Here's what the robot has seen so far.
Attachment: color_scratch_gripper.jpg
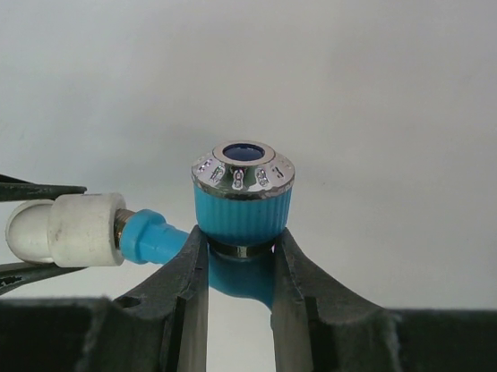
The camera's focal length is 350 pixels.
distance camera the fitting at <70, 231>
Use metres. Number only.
0.162
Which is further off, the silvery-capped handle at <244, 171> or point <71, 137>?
point <71, 137>
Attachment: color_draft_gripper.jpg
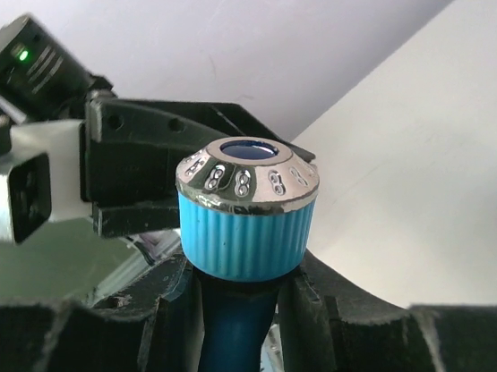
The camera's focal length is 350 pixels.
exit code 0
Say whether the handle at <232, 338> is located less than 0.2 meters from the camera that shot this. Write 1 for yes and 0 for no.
1
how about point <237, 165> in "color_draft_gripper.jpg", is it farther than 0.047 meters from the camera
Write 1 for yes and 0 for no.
1
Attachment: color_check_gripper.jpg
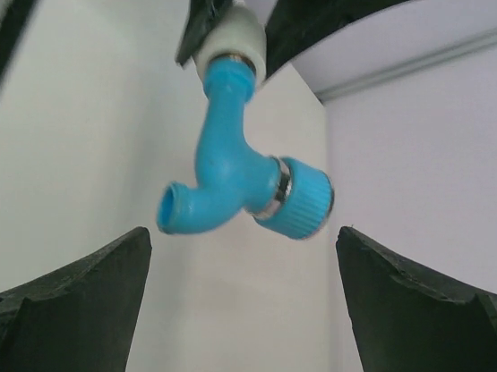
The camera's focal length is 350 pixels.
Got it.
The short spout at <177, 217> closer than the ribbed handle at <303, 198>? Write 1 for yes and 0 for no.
1
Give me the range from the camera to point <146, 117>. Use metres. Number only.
0.429
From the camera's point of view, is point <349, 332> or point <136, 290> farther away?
point <349, 332>
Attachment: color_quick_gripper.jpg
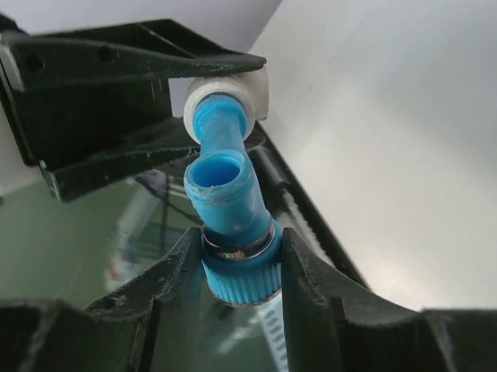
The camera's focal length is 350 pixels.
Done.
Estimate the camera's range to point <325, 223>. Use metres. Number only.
0.417
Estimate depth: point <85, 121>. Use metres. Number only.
0.197
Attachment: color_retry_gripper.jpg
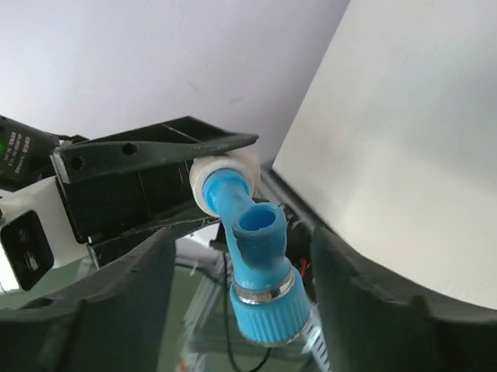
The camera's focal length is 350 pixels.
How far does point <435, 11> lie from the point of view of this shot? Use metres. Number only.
0.476
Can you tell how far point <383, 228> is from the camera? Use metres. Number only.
0.444
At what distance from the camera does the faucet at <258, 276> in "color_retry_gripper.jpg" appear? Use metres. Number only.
0.136
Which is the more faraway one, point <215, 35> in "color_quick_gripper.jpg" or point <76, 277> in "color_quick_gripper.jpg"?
point <76, 277> in "color_quick_gripper.jpg"
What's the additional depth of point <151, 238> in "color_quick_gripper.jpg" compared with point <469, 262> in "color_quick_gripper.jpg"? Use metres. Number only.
0.597
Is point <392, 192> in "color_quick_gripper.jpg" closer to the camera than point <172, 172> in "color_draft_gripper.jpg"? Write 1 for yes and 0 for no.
0
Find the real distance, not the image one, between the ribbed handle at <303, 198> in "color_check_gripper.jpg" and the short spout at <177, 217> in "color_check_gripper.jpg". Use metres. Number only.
0.063
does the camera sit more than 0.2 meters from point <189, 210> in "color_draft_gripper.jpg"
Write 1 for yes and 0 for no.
0
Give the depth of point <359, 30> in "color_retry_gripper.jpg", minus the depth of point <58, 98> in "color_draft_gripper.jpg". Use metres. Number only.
0.395
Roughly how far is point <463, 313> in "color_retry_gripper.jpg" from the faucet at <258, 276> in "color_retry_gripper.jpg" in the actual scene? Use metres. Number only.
0.083
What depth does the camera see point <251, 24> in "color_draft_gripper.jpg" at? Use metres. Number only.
0.677
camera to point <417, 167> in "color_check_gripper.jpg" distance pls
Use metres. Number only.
0.793
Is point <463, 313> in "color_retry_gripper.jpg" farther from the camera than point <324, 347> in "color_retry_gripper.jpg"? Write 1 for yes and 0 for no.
0
